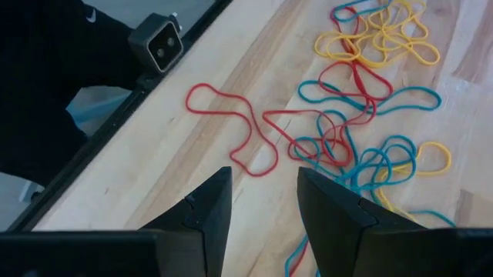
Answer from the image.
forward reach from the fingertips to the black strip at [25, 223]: 3 in.
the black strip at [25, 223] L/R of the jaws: Left.
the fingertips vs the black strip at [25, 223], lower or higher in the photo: Higher.
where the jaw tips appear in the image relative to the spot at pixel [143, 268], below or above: Above.
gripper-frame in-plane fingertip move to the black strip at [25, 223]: Left 8 in / down 4 in.
